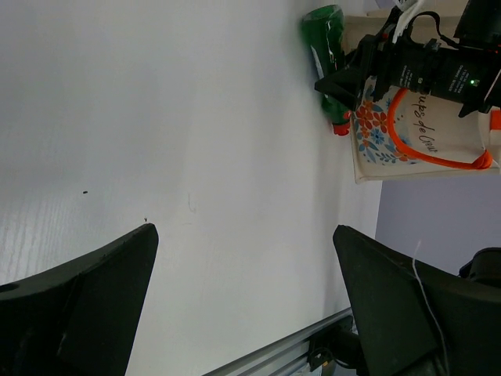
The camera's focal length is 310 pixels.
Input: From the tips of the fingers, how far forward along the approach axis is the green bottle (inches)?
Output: 15.4 inches
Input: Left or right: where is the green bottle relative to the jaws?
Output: right
